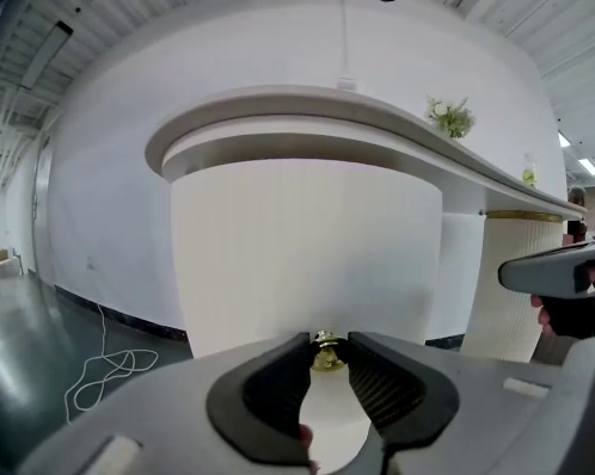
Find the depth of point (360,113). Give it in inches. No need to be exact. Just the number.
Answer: 5
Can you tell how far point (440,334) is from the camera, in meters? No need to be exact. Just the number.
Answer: 0.68
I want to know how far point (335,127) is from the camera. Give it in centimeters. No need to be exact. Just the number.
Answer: 13
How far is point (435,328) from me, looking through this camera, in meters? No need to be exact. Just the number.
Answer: 0.69
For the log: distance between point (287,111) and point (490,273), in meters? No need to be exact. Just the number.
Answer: 0.71
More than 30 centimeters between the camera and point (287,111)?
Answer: no
